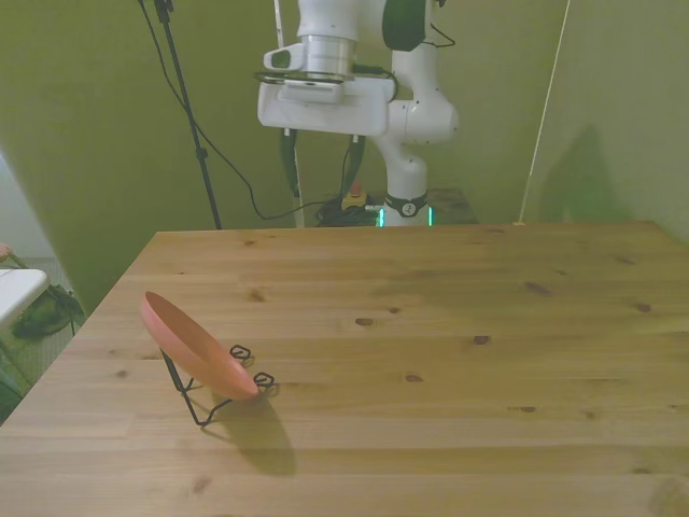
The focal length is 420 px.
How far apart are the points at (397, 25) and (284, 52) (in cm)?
16.7
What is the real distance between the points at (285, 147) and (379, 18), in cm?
22.8
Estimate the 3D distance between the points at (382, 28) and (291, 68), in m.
0.15
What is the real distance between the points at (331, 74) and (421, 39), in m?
0.16
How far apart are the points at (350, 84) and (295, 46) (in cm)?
9.0
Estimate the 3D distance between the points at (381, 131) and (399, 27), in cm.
15.1
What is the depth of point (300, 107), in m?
0.62
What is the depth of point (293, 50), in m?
0.58
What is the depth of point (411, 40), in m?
0.62
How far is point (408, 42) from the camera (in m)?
0.62
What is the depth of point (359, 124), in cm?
60.9
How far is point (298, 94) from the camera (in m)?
0.62
